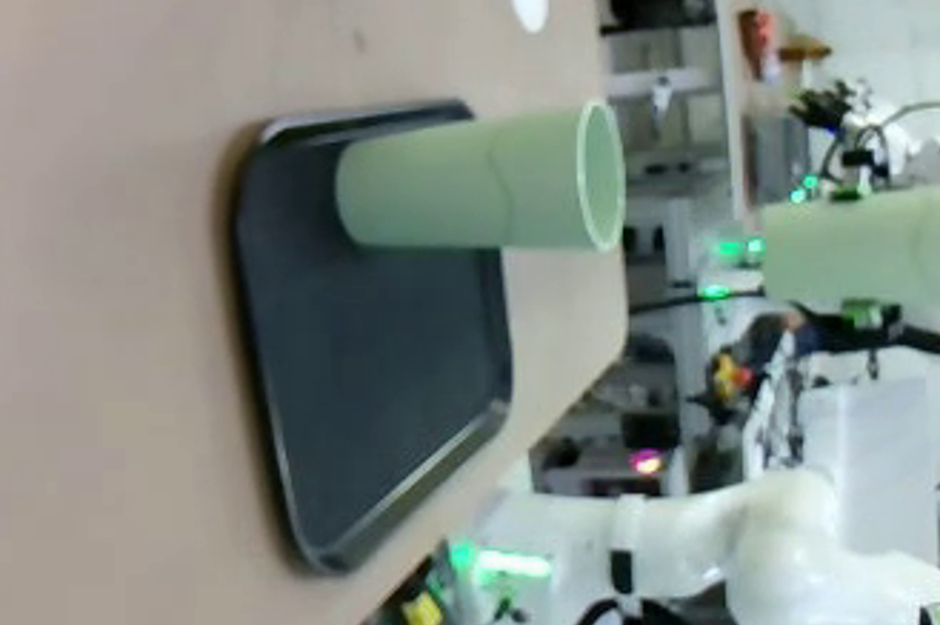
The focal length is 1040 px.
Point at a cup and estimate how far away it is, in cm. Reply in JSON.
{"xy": [532, 178], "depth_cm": 56.9}
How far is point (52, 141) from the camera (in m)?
0.40
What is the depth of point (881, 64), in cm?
513.3
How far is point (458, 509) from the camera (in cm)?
76.9
